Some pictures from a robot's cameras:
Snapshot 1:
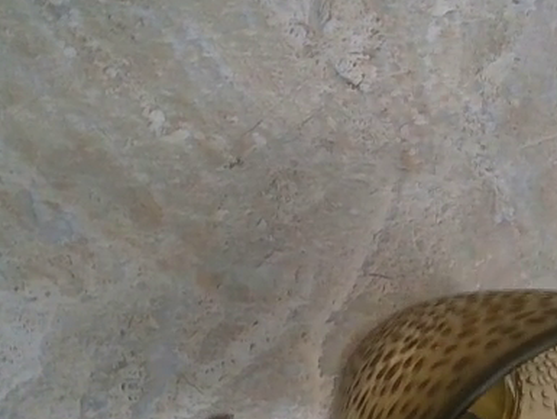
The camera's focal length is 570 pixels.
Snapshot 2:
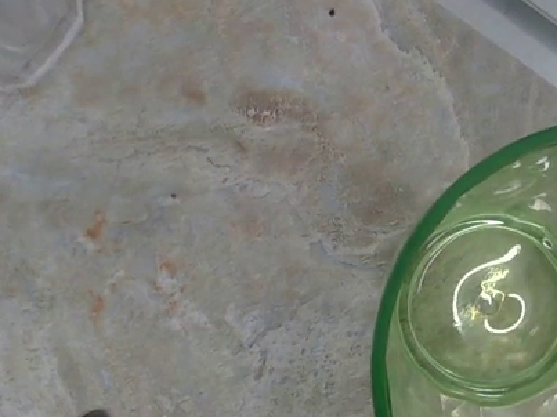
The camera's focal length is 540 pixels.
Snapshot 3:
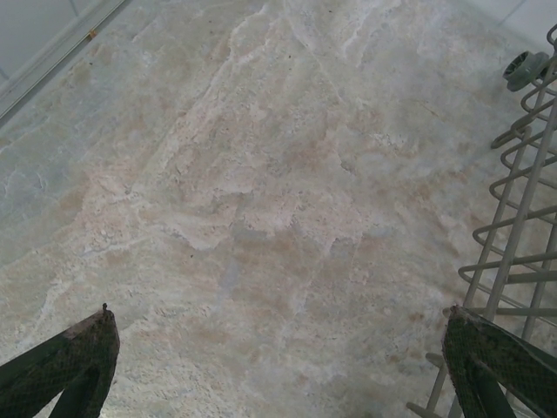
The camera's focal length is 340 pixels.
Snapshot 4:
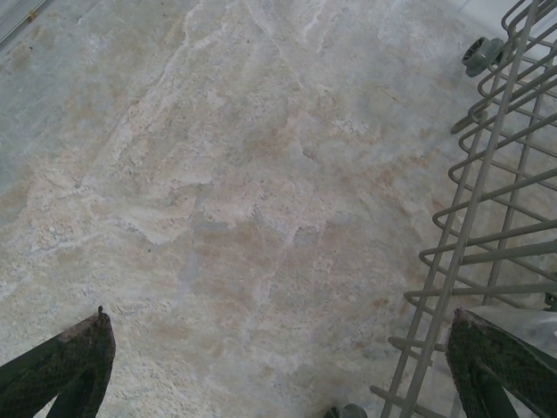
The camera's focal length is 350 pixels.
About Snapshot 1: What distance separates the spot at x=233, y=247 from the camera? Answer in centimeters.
13.8 centimeters
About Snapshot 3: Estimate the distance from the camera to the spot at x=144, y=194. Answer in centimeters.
23.0 centimeters
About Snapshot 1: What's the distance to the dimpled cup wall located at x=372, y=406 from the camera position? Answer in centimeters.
10.2 centimeters
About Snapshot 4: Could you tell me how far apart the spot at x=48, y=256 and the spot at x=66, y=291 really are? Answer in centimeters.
2.3 centimeters
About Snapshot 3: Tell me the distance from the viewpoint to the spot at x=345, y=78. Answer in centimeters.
29.1 centimeters
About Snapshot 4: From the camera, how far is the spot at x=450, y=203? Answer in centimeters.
29.2 centimeters
